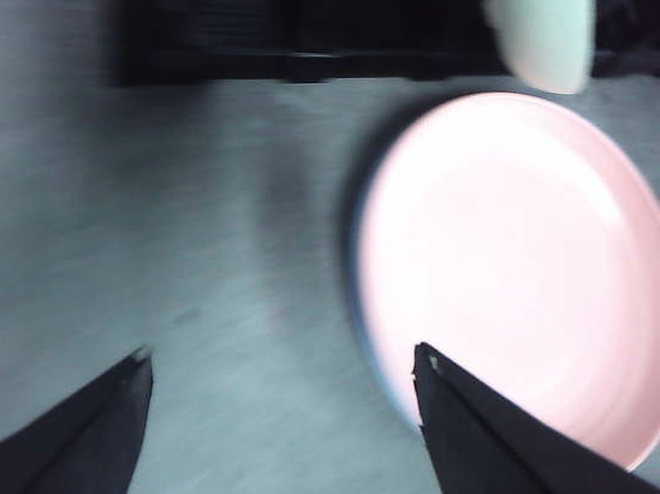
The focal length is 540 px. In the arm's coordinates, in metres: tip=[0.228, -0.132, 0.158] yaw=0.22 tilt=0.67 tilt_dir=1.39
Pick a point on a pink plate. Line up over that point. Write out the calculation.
Pink plate: at (516, 279)
Where the gripper would land: (198, 366)
Offset right in the picture ≈ 0.174 m
Offset up in the picture ≈ 0.047 m
Picture right, in the arm's axes = (cos(yaw), sin(yaw)) = (cos(0.22), sin(0.22)) = (0.976, 0.218)
Picture up, in the arm's axes = (-sin(yaw), cos(yaw)) = (-0.218, 0.976)
Move = offset right × picture right + offset up × picture up = 0.174 × (0.976, 0.218) + 0.047 × (-0.218, 0.976) = (0.160, 0.084) m
Target = tip + move = (0.228, -0.132) + (0.160, 0.084) = (0.388, -0.048) m
Length of the move = √(0.160² + 0.084²) = 0.181 m
Lined up to begin with (within 0.02 m)? 0.181 ≥ 0.02, so no
